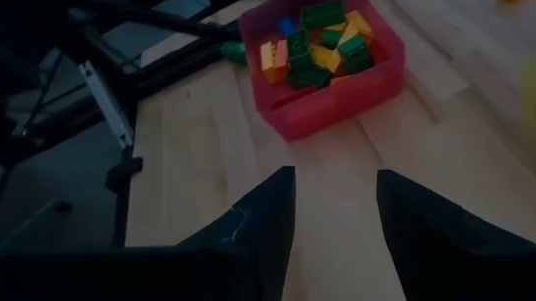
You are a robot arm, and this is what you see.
What's the along-axis gap between the gripper tips and the green brick at x=321, y=15? Give it in inches. No need to be exact. Spell it out.

sixteen inches

